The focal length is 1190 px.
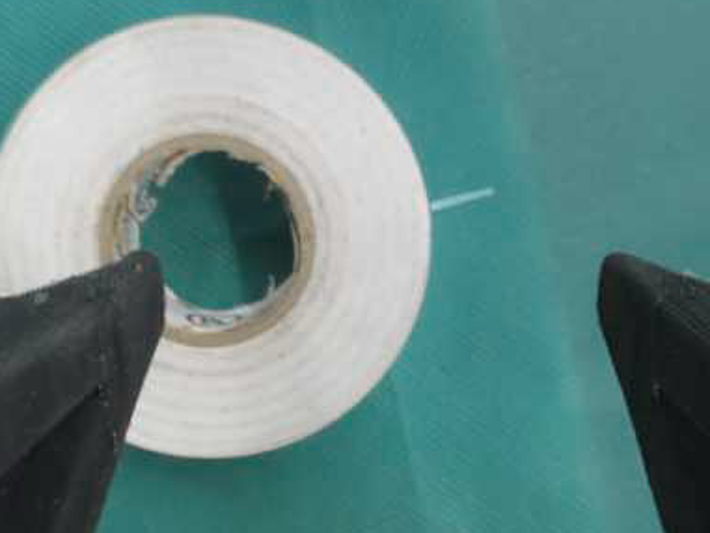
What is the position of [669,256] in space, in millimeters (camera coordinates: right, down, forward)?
(60, -2, 227)

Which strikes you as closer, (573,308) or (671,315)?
(671,315)

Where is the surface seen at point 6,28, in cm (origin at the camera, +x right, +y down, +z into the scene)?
(-6.5, -4.4, 22.0)

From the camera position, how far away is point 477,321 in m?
0.23

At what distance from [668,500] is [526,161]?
3.91 inches

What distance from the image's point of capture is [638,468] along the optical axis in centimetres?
23.1

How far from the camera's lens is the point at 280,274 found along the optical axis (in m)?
0.22

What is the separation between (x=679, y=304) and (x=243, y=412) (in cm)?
9.9

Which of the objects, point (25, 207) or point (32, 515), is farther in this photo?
point (25, 207)

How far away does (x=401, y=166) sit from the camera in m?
0.20

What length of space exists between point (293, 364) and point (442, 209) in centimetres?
4.2

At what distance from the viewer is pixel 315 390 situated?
0.673 feet

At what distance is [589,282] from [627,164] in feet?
0.08

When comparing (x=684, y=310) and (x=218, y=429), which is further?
(x=218, y=429)

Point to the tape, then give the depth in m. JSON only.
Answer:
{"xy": [353, 232], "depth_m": 0.201}

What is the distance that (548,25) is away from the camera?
0.726 ft

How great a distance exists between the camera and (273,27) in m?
0.20

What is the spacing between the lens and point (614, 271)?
0.15 m
